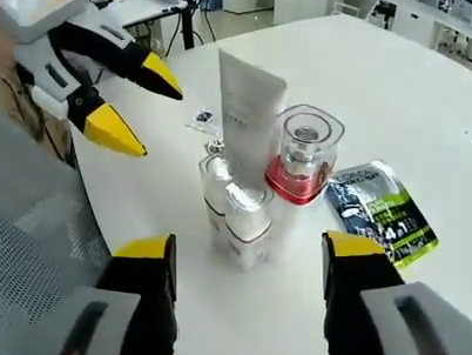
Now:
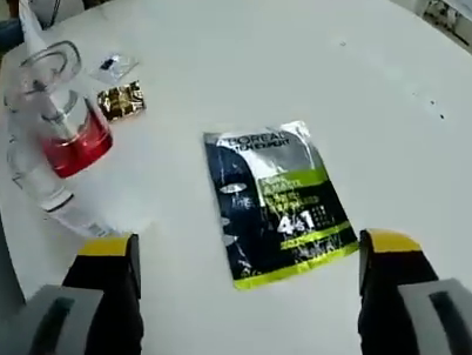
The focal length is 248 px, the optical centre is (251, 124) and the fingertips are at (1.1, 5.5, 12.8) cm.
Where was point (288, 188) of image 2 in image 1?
[386, 208]
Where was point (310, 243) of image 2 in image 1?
[408, 243]
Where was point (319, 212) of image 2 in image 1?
[409, 221]
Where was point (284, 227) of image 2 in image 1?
[390, 235]
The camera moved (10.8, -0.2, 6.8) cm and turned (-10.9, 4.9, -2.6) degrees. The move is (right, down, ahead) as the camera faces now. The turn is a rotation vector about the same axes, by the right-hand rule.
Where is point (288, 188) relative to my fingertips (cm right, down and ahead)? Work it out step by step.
Match in image 1: (386, 208)
Lens distortion: too large to triangulate
Depth ≈ 23.0 cm
Right of the camera ≈ 3.6 cm
Down from the camera ≈ 6.1 cm
From the fingertips = (right, down, depth) - fingertips = (3.6, 6.1, 23.0) - (1.1, 5.5, 12.8) = (2.5, 0.6, 10.2) cm
Is that point where the fingertips would close? no
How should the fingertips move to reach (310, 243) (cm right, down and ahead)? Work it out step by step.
Match in image 1: (408, 243)
Lens distortion: too large to triangulate
Depth ≈ 19.7 cm
Right of the camera ≈ 5.3 cm
Down from the camera ≈ 10.4 cm
From the fingertips = (right, down, depth) - fingertips = (5.3, 10.4, 19.7) - (1.1, 5.5, 12.8) = (4.2, 4.9, 6.9) cm
Is that point where the fingertips would close? no
